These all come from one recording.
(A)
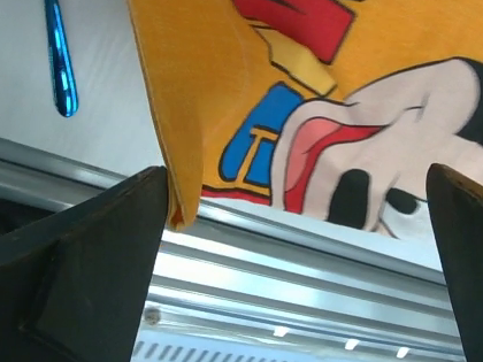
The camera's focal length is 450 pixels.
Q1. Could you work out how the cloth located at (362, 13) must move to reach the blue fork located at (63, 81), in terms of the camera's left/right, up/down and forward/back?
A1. 159 millimeters to the left; 41 millimeters down; 26 millimeters back

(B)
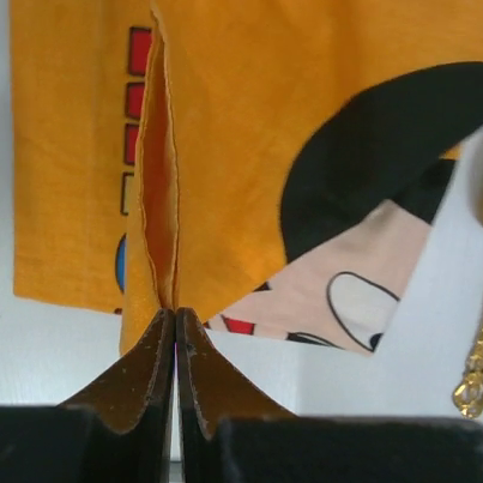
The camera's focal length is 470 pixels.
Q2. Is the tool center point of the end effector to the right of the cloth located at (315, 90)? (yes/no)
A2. no

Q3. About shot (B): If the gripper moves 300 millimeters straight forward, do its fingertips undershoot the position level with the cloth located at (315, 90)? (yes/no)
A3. no

